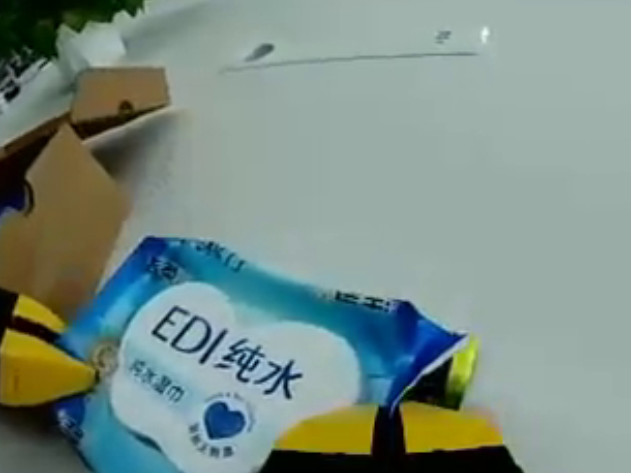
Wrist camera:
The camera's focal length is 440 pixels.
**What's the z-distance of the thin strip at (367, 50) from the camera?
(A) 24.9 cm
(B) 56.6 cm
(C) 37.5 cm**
(C) 37.5 cm

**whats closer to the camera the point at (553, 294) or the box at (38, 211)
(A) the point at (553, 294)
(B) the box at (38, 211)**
(A) the point at (553, 294)

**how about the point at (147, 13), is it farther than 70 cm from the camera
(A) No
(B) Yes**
(B) Yes

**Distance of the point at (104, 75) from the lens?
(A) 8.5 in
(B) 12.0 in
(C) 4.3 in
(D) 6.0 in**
(B) 12.0 in

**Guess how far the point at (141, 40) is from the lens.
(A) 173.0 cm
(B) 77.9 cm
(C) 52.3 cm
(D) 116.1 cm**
(B) 77.9 cm

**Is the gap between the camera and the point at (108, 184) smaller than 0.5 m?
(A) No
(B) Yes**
(B) Yes

